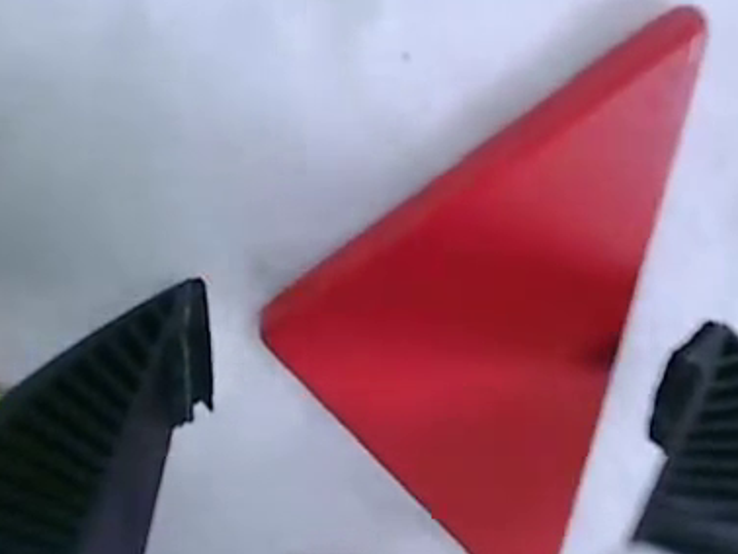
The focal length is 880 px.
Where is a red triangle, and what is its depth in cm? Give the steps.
Pixel: (459, 332)
Opposite edges: (357, 237), (625, 314)
Apparent size = √((625 − 357)² + (314 − 237)²) = 279 px
Physical size ≈ 3.7 cm
Depth = focal length × physical size ÷ apparent size = 880 × 3.7 ÷ 279 = 11.7 cm
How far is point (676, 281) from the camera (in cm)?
12.3
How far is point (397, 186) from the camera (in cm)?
12.0
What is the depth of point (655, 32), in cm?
10.7
